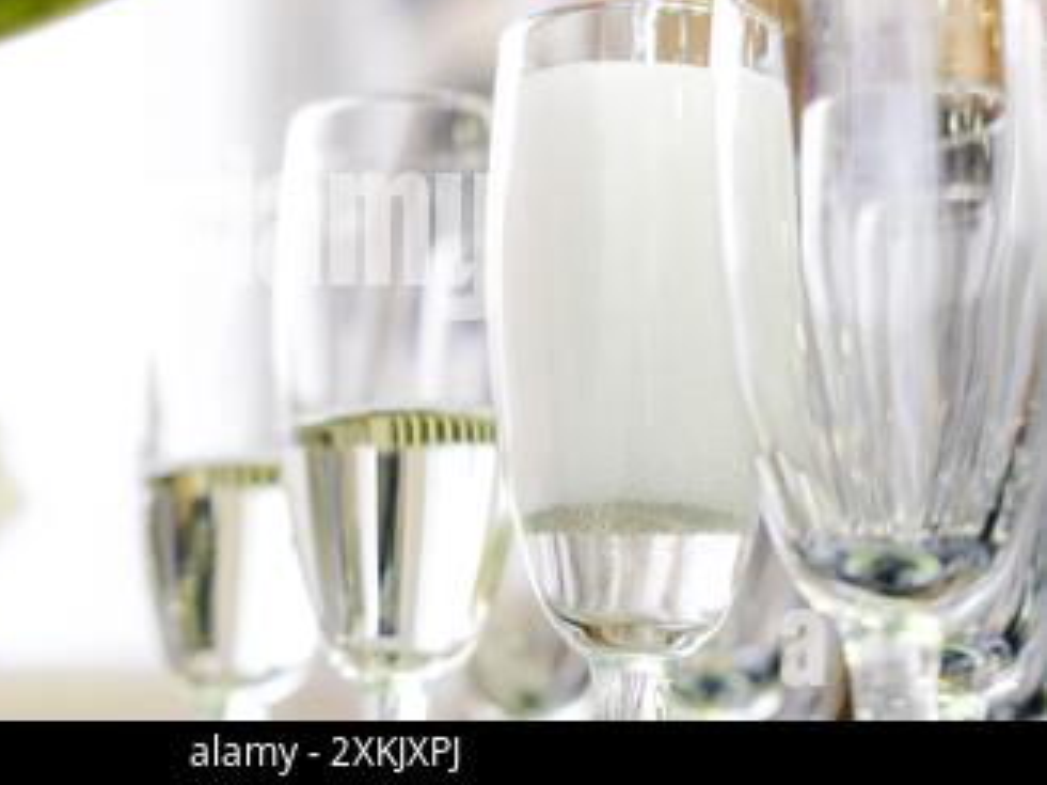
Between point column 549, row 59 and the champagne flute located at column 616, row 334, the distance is 6 cm.
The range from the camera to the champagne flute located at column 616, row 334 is 61 cm.
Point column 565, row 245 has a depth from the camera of 62 cm.
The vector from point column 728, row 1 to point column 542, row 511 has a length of 10 cm.
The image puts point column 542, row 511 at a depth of 61 cm.
